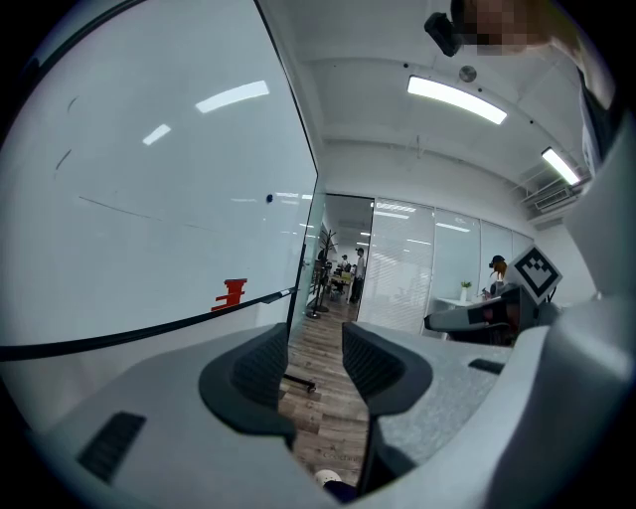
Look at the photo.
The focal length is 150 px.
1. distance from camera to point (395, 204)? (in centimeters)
235.6cm.
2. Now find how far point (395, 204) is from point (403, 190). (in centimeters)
roughly 32.5cm
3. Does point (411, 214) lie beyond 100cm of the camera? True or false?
true
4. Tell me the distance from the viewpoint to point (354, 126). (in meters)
Estimated at 2.185m.
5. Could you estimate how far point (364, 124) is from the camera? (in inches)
About 82.5in.
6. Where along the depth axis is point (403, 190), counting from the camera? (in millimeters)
I'd estimate 2325mm.
